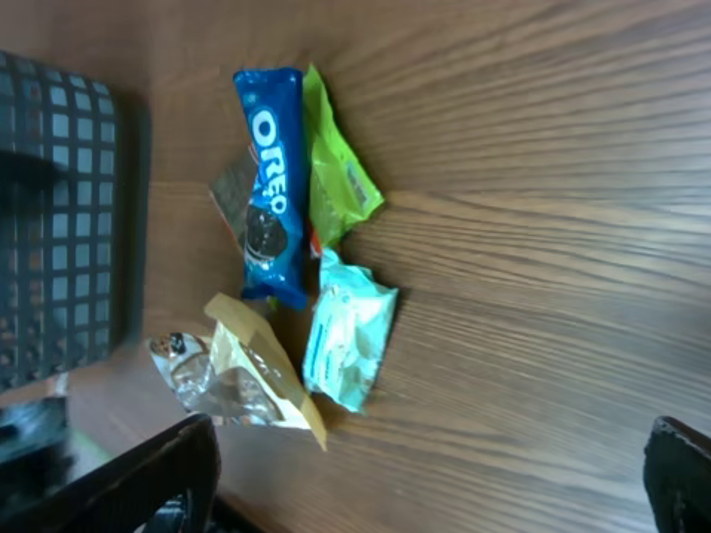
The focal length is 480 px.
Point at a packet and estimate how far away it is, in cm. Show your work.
Pixel: (352, 319)
Opposite edges: (336, 401), (360, 268)
Size in the image = sqrt((360 - 336)^2 + (401 - 268)^2) = 135 px
Physical size: about 10.9 cm
Depth = focal length * physical size / size in the image = 480 * 10.9 / 135 = 38.8 cm
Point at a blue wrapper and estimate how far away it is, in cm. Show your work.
Pixel: (270, 88)
Opposite edges: (268, 70), (278, 299)
Size in the image = sqrt((278 - 268)^2 + (299 - 70)^2) = 229 px
Physical size: about 18.5 cm
Depth = focal length * physical size / size in the image = 480 * 18.5 / 229 = 38.8 cm
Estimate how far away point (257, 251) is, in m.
0.40
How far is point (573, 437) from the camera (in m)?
0.31
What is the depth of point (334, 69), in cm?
40.3
